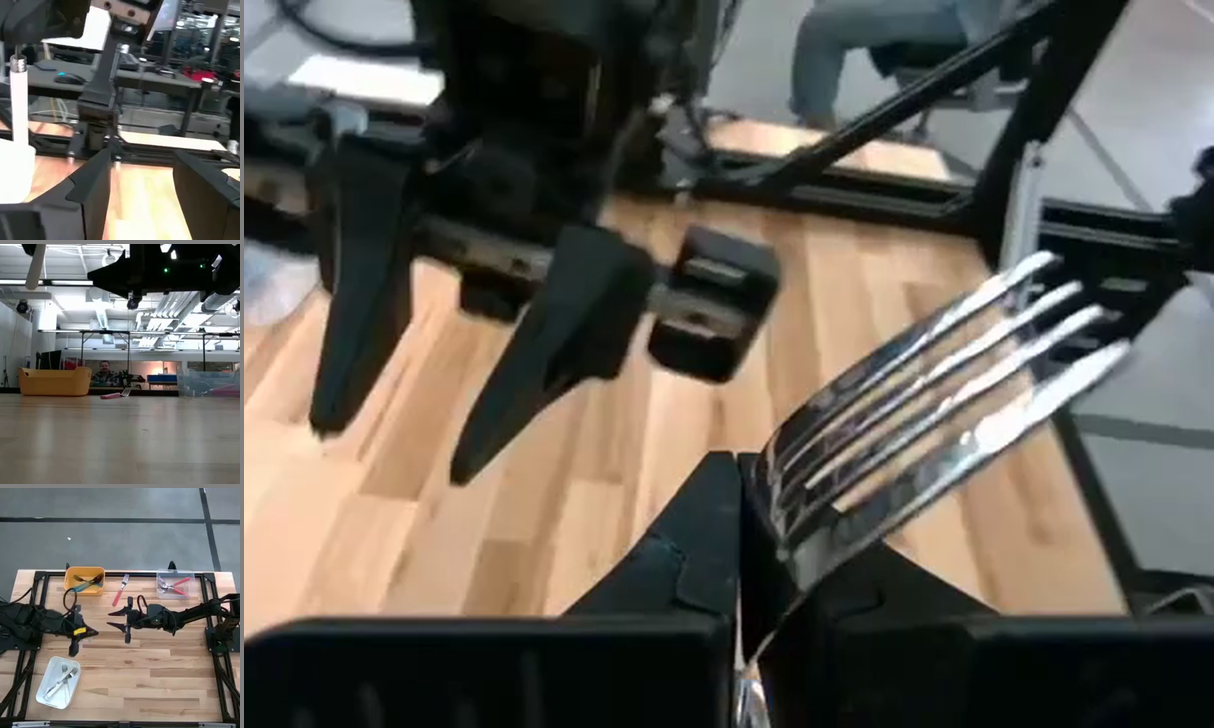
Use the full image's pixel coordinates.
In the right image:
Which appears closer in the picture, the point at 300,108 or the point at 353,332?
the point at 353,332

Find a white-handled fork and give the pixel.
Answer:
(942,396)

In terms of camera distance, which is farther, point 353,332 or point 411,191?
point 411,191

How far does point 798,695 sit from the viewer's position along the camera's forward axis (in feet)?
0.234

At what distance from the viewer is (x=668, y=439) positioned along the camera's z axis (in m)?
0.454

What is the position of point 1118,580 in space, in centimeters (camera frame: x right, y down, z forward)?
(25.1, 14.0, 44.0)

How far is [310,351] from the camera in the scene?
0.449 meters

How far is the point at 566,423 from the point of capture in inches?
17.60

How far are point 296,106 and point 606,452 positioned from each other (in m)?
0.290

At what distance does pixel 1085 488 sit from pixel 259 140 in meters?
0.524

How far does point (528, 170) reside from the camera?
200 millimetres

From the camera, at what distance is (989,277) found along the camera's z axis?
0.655m

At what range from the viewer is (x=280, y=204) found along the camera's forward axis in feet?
0.662

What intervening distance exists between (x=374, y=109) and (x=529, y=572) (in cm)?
53.4

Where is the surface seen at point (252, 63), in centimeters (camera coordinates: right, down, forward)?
(-179.7, -113.5, 232.9)

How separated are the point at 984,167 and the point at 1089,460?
11.92 inches

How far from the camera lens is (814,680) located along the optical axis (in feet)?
0.217

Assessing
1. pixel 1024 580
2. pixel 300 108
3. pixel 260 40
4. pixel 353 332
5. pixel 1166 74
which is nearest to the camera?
pixel 353 332
